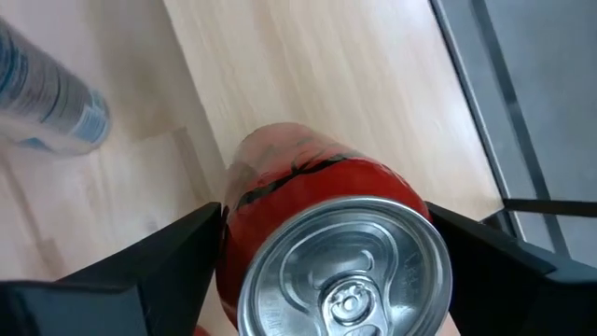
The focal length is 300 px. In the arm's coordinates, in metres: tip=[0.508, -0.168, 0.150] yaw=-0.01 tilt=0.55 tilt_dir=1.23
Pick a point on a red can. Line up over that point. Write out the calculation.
Red can: pixel (326, 252)
Where the gripper would land: (326, 216)
Offset right in the image ≈ -0.011 m
Offset up in the image ≈ -0.008 m
Image right, in the arm's axes = (cos(yaw), sin(yaw)) = (cos(-0.01), sin(-0.01)) = (1.000, -0.010)
Image up, in the arm's axes = (-sin(yaw), cos(yaw)) = (0.010, 1.000)
Move = offset right × image right + offset up × image up = -0.011 × (1.000, -0.010) + (-0.008) × (0.010, 1.000) = (-0.011, -0.008) m
Target = tip + move = (0.508, -0.168) + (-0.011, -0.008) = (0.497, -0.176) m
Length of the move = √((-0.011)² + (-0.008)²) = 0.014 m
Lined up to begin with (within 0.02 m)? 0.014 < 0.02, so yes
